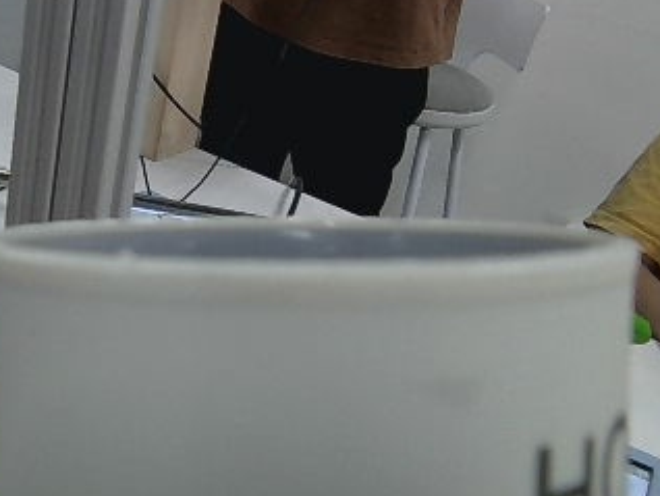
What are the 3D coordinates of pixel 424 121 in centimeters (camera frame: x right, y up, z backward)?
(18.3, 24.9, -190.8)

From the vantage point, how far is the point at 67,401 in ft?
0.377

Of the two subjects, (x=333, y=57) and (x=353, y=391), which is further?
(x=333, y=57)

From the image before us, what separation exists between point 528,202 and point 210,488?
235.2 centimetres

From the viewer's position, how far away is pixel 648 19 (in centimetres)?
216.8

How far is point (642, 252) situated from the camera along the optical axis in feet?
4.112

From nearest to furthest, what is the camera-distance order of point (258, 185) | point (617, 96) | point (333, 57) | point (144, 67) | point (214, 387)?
point (214, 387) → point (144, 67) → point (258, 185) → point (333, 57) → point (617, 96)

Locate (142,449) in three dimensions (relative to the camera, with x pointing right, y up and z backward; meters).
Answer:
(-0.022, -0.024, -0.113)

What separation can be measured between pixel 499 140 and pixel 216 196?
1340 mm

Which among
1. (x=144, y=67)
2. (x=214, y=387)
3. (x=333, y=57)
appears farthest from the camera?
(x=333, y=57)

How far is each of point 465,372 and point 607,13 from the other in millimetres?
2226

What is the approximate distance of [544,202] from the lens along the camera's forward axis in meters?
2.393

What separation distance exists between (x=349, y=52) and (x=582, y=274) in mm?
1432

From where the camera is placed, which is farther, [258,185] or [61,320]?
[258,185]

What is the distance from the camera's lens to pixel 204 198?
1.165m

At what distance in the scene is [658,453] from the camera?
2.993ft

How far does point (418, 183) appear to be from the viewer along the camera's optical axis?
1.979 metres

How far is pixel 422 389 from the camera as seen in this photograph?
0.383 feet

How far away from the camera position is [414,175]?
1.972 m

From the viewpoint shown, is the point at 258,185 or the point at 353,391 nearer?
the point at 353,391

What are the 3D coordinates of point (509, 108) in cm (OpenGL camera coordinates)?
(42.4, 33.3, -235.1)

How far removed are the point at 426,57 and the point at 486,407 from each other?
1.502 meters

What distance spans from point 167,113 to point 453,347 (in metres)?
1.135
